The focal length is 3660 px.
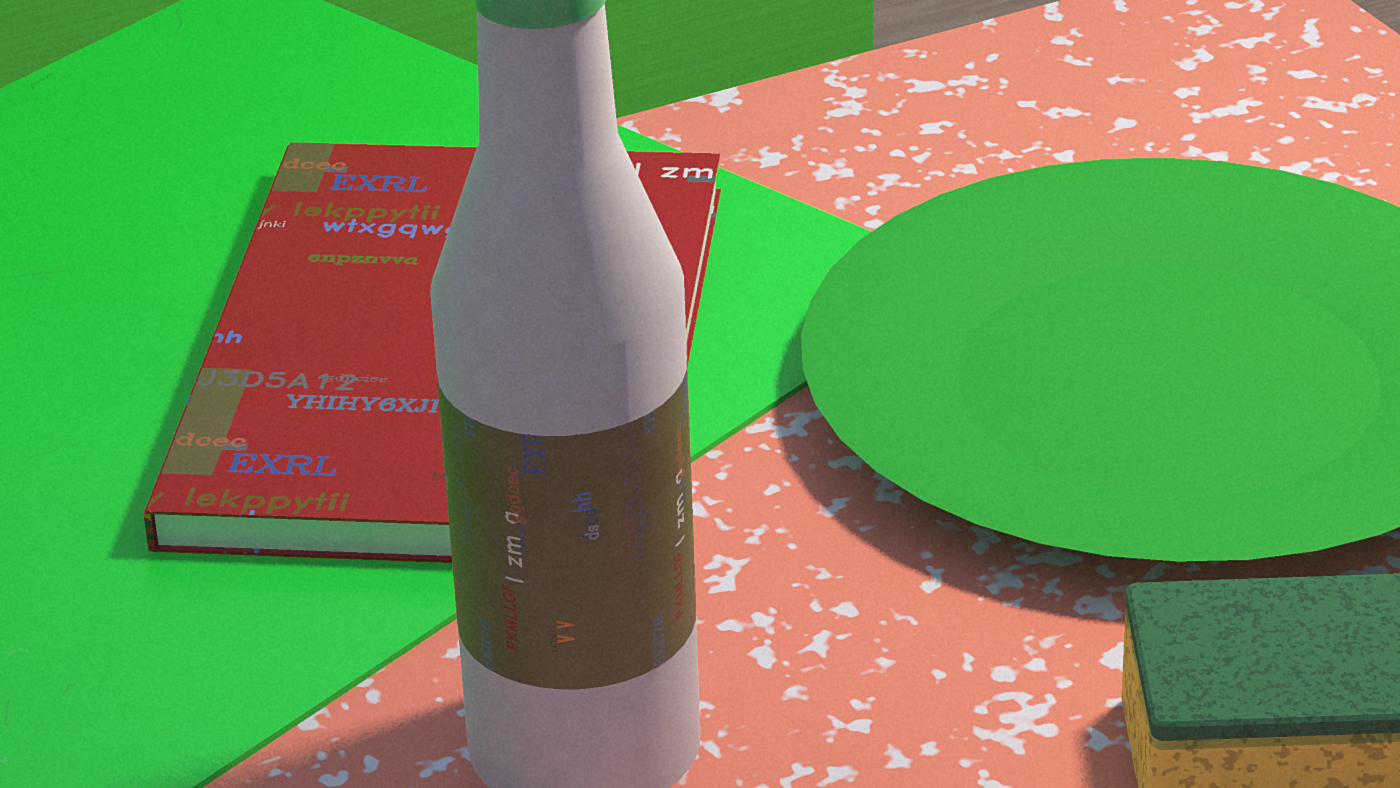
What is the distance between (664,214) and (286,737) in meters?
0.25

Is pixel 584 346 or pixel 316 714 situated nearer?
pixel 584 346

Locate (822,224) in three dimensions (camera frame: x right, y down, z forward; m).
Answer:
(0.038, -0.053, 1.146)

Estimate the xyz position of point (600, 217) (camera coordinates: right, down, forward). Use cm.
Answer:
(-2.3, -4.0, 83.5)

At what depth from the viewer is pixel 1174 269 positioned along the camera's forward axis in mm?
1110

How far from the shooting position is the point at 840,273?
1092 mm

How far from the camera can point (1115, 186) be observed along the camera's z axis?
113.4 cm

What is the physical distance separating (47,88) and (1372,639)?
53.4cm

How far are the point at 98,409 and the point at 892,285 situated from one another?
237 mm

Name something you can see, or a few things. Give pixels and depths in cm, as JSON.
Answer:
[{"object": "plate", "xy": [1127, 357], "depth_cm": 107.1}]

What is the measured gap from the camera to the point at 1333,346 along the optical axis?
107.2 cm

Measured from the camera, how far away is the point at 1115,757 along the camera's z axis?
3.047 feet

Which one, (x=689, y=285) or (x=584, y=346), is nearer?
(x=584, y=346)

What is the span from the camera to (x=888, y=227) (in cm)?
111.3

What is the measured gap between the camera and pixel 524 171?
830mm

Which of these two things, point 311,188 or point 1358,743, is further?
point 311,188

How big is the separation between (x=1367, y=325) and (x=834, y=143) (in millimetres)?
201

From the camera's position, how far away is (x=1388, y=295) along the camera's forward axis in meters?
1.08
